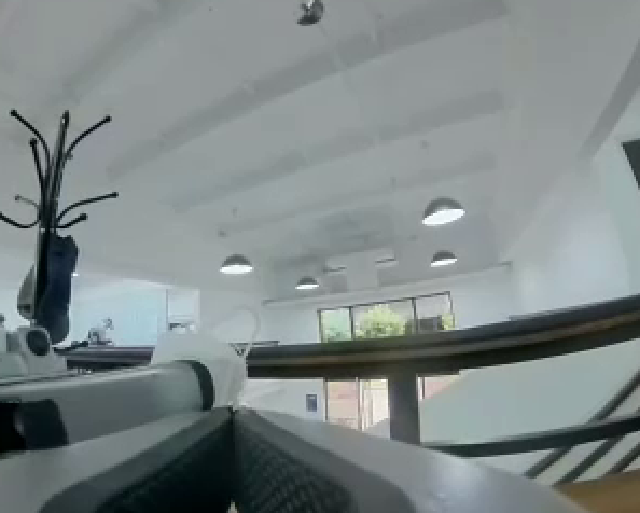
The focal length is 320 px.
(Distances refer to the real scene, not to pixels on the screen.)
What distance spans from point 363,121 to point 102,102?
393.3 centimetres

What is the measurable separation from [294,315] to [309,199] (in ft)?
9.425

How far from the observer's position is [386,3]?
123.91 inches

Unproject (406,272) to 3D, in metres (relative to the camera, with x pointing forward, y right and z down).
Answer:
(8.098, 2.093, 0.391)

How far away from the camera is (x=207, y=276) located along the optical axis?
23.619ft

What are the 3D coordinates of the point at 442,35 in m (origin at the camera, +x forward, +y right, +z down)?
(3.654, 1.664, -2.680)

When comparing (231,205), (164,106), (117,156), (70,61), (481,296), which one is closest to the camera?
(70,61)

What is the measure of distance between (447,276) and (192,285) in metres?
6.056

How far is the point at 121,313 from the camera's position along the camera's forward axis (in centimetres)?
649.8

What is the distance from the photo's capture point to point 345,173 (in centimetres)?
619.3

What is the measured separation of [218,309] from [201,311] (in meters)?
0.413

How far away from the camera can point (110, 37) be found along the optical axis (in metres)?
2.655

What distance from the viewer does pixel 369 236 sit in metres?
7.963

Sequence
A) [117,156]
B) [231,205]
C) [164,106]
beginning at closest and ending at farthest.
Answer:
[164,106] < [117,156] < [231,205]

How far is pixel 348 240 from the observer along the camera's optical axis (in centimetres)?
789.7

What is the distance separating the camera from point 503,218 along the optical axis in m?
7.526

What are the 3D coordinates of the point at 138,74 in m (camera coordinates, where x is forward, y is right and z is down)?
(3.289, -2.153, -2.327)

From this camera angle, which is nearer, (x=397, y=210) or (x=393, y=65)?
(x=393, y=65)

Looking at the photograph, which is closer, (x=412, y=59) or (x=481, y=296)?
(x=412, y=59)

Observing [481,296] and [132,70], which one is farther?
[481,296]

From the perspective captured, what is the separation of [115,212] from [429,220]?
6115mm

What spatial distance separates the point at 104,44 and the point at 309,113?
2.972 metres

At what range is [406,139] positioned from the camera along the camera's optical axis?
17.831ft
